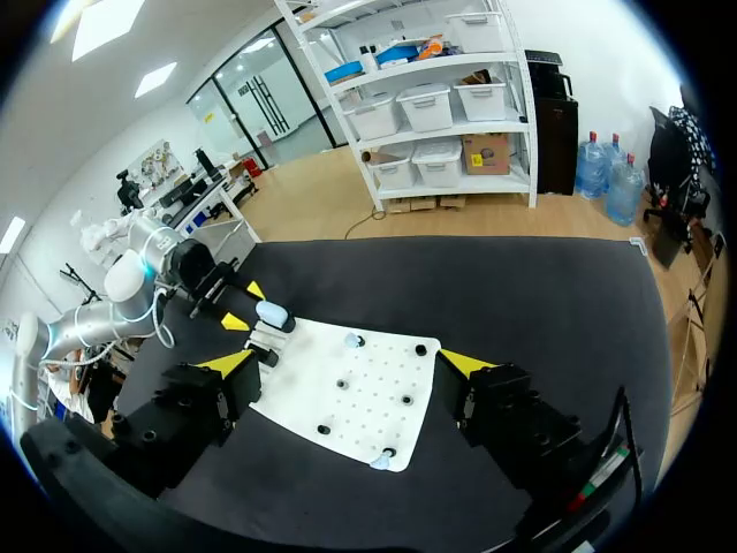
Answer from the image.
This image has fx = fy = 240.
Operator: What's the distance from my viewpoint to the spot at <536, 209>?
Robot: 124.4 centimeters
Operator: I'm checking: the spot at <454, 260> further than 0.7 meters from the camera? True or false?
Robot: false
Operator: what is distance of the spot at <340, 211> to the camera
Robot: 209.7 centimeters
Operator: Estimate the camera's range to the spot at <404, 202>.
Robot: 174.5 centimeters
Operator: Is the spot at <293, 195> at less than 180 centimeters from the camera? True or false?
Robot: false
